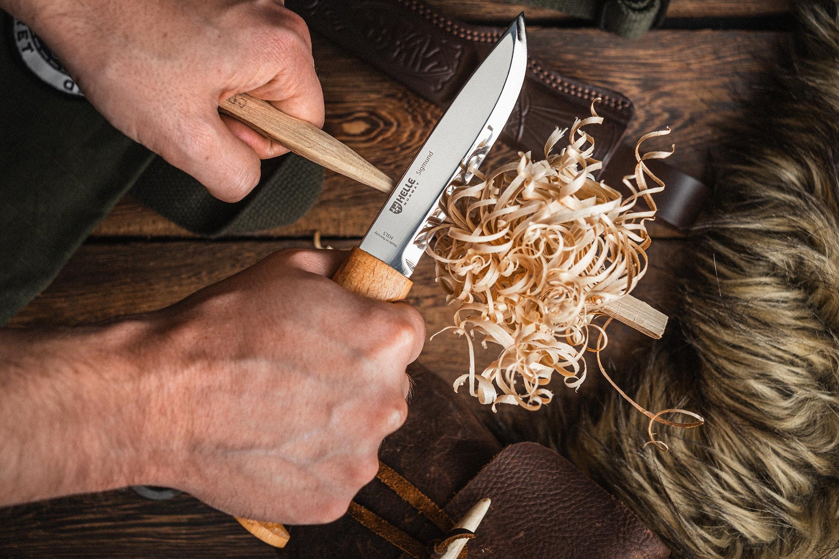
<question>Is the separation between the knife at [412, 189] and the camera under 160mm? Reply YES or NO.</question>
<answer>NO</answer>
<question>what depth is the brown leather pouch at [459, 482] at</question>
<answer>Maybe 326mm.</answer>
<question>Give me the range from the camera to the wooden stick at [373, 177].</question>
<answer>Maybe 266mm.</answer>
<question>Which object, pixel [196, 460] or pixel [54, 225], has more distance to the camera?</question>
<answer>Pixel [54, 225] is further away.</answer>
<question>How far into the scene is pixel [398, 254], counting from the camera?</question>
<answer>Close to 263mm.</answer>
